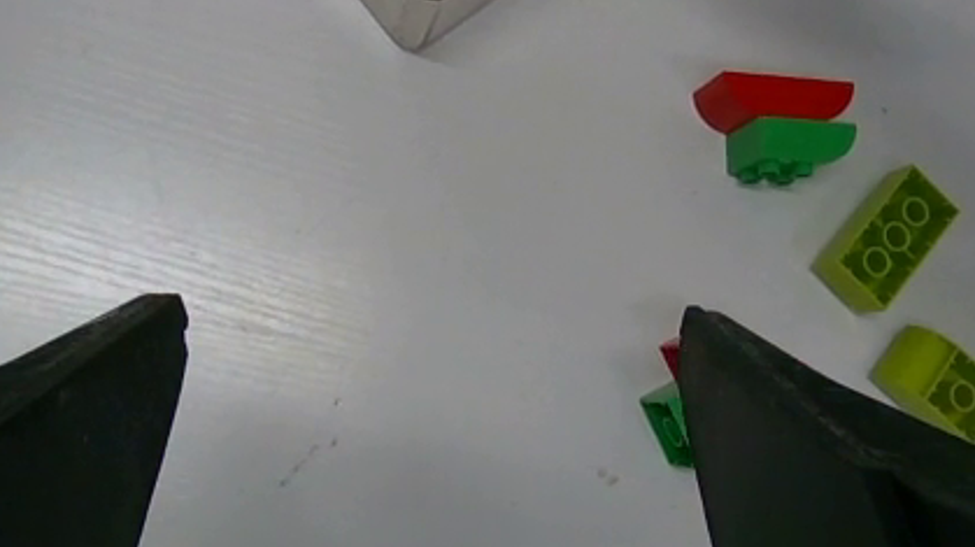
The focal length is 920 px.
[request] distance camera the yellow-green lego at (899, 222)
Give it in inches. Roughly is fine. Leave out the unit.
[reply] 16
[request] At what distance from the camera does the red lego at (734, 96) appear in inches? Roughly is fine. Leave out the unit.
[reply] 15
